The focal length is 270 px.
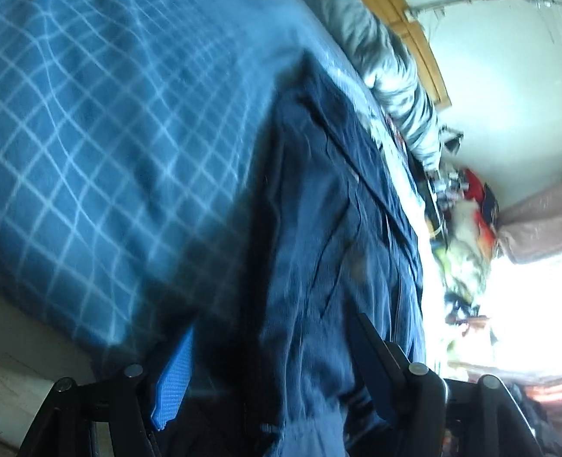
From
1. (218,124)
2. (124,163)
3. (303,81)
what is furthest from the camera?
(303,81)

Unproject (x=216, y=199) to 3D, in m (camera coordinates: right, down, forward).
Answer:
(-0.035, -0.016, 0.145)

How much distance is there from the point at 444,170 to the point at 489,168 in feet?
2.167

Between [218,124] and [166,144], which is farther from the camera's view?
[218,124]

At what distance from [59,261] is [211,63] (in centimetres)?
17.2

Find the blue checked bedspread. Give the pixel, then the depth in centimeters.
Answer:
(79, 133), 8.3 centimeters

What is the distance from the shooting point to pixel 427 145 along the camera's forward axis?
1503 mm

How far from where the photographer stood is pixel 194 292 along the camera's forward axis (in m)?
0.117

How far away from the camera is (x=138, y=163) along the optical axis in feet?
0.351

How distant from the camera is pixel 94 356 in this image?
7.2 cm

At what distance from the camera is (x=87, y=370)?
0.068 meters

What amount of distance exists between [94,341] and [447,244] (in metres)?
2.314

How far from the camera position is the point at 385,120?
4.608 feet

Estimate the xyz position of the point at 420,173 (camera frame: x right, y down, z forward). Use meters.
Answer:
(0.938, -0.390, 1.618)

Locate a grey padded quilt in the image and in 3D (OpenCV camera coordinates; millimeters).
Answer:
(390, 59), at (550, -870, 1089)

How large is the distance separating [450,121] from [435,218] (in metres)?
0.948

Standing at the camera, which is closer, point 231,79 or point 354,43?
point 231,79

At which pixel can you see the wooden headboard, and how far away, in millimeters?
[416,42], 1434 millimeters

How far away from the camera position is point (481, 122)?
1764 mm

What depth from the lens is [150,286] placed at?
0.328ft
